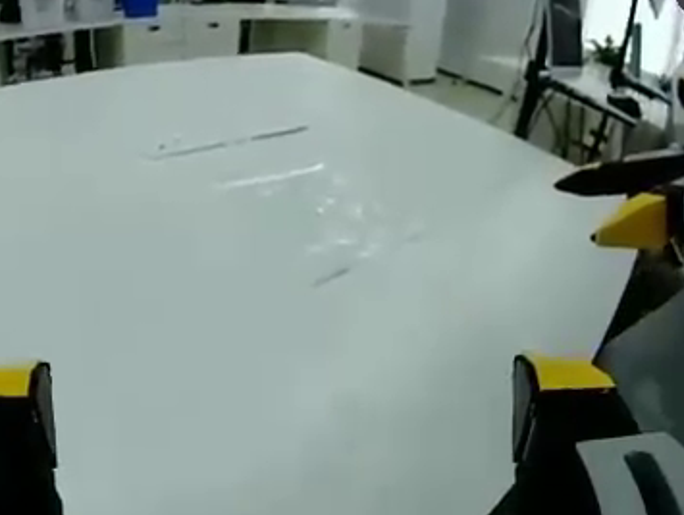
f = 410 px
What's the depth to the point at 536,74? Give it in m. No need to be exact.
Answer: 0.92 meters
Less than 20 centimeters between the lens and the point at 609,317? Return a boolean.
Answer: False
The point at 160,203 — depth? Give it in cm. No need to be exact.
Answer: 45 centimeters
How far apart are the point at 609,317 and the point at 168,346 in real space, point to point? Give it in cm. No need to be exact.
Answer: 46 centimeters
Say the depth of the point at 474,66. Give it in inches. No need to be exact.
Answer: 189 inches
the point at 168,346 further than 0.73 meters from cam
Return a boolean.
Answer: False
